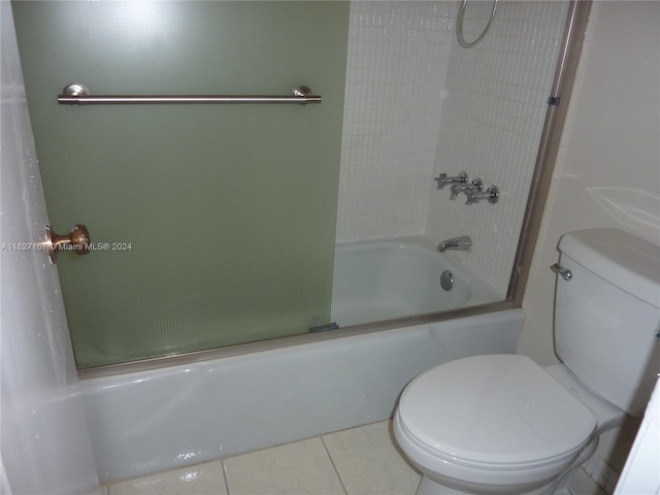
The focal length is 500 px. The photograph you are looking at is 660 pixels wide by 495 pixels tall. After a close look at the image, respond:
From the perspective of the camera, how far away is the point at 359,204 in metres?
2.23

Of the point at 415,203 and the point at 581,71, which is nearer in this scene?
the point at 581,71

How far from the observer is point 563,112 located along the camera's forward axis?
1.58 m

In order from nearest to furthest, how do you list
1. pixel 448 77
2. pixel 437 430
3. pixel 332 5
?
1. pixel 437 430
2. pixel 332 5
3. pixel 448 77

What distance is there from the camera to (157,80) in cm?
135

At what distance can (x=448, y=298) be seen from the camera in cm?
205

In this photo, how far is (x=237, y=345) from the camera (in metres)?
1.57

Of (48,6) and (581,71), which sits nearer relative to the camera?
(48,6)

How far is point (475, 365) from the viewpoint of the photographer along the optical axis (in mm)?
1413

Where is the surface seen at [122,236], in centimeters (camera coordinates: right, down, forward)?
(-61, -3, 145)

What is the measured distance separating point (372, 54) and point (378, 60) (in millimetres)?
38

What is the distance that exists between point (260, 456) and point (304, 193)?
0.87m

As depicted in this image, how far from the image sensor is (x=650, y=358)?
1.21m

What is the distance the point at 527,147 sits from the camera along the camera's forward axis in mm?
1724

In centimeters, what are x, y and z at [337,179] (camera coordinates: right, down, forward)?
(3, -22, 164)

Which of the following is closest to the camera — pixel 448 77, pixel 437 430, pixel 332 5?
pixel 437 430

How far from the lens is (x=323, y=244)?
173 centimetres

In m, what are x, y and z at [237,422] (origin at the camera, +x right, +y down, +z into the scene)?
(-0.29, 0.56, 1.58)

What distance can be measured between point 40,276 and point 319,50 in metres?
1.04

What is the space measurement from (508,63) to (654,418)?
5.51 ft

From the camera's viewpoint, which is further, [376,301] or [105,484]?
[376,301]

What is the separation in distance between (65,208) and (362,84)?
4.08ft

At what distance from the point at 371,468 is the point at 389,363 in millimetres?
340
